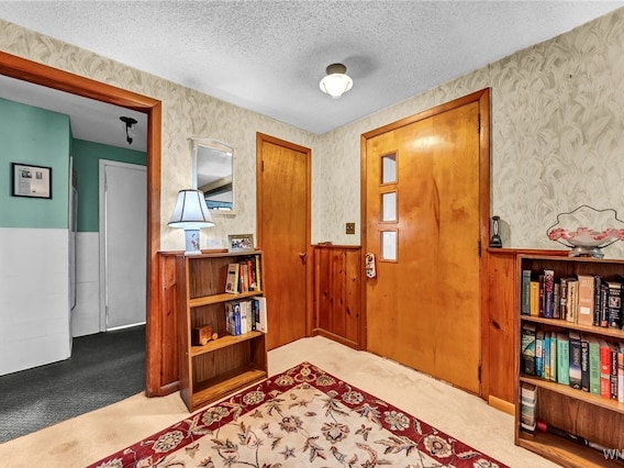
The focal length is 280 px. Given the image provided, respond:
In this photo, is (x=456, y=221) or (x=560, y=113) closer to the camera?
(x=560, y=113)

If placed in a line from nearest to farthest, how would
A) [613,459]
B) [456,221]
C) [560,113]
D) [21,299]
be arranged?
[613,459], [560,113], [456,221], [21,299]

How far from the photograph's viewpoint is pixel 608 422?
4.82 feet

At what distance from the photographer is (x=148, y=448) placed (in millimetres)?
1585

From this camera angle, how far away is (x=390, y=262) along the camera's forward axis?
2.62 metres

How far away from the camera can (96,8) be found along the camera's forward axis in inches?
60.6

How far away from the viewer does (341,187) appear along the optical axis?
308cm

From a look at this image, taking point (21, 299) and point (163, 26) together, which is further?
point (21, 299)

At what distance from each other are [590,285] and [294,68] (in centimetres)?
226

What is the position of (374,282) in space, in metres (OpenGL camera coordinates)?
(0.63, -0.49, -2.77)

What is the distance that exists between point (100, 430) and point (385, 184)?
278 centimetres

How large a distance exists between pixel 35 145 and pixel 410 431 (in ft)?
12.9

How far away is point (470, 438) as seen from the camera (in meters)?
1.62

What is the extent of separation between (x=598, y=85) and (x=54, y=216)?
4.36 meters

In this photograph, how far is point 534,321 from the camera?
155 cm

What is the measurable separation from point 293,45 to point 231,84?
2.31 feet

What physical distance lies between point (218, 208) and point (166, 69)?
109 centimetres

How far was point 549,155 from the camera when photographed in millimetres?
1730

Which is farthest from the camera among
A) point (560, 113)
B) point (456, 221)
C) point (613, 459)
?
point (456, 221)

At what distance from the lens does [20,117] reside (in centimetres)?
258

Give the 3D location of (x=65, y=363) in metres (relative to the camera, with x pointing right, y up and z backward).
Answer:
(-2.32, -1.22, -2.66)

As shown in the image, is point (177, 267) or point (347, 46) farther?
point (177, 267)

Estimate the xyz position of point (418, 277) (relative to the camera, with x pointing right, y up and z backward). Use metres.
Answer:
(0.93, -0.38, -2.40)
